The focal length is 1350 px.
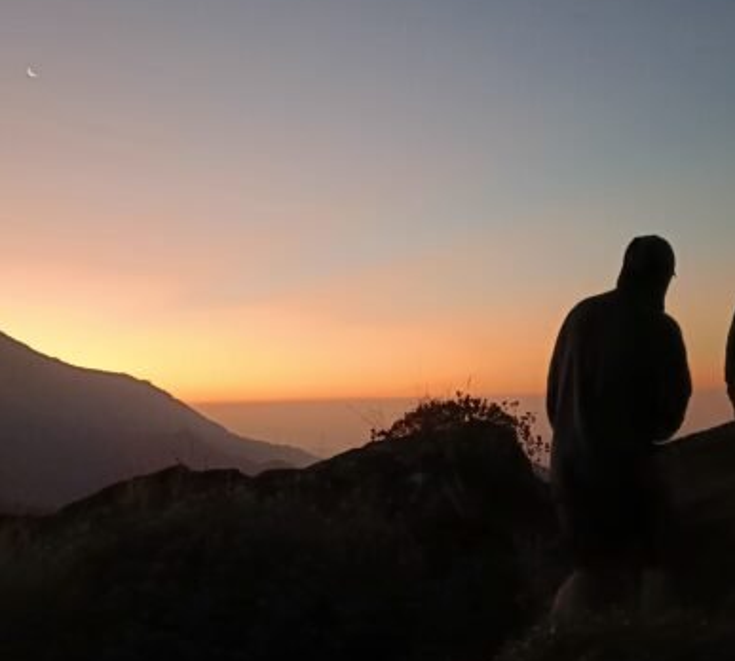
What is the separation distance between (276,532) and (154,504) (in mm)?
2608

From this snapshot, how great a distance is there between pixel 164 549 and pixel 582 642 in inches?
150

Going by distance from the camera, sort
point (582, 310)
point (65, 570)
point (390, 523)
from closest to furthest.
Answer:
point (582, 310)
point (65, 570)
point (390, 523)

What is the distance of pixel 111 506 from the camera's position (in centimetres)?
1294

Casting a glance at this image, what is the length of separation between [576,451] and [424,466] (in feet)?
22.6

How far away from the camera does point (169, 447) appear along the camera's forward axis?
18447mm

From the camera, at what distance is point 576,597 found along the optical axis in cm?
786

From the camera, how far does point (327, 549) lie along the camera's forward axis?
31.5ft

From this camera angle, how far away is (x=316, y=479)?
1477cm

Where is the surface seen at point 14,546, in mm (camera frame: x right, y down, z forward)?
(-2831, 1727, 10863)

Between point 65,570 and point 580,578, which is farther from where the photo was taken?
point 65,570

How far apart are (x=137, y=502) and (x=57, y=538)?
2.40 feet

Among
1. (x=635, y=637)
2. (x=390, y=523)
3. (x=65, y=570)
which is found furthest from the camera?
(x=390, y=523)

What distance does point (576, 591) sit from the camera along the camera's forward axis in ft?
25.9

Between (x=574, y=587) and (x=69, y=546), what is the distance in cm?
389

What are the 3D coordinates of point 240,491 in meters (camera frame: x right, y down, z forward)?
(-1.00, 1.27, 10.67)

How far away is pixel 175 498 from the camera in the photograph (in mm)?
11781

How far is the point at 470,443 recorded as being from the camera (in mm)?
15111

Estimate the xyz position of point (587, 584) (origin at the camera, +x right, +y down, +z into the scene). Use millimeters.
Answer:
(1283, 1476, 7854)

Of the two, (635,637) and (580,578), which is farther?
(580,578)

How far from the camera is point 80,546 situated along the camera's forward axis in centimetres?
968

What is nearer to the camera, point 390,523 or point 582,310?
point 582,310

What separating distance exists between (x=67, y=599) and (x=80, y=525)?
247cm
